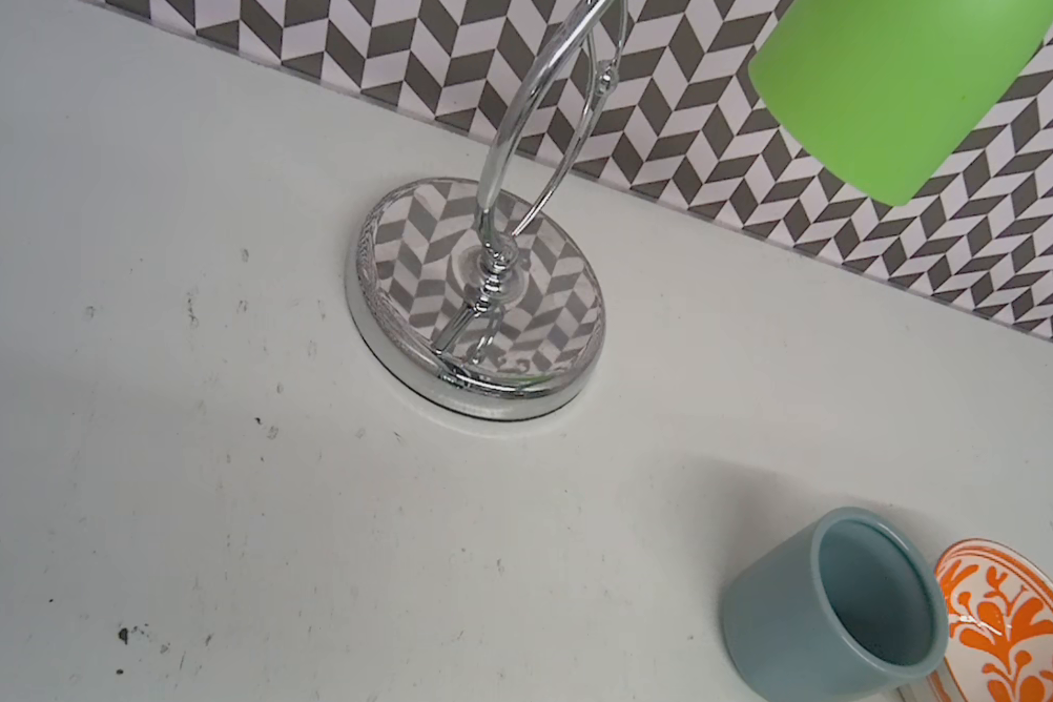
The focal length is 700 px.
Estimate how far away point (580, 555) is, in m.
0.35
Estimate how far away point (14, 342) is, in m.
0.30
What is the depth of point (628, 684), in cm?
33.0
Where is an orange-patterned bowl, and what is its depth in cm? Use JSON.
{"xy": [1014, 697], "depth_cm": 38.7}
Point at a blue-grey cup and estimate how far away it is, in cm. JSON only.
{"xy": [832, 618], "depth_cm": 29.7}
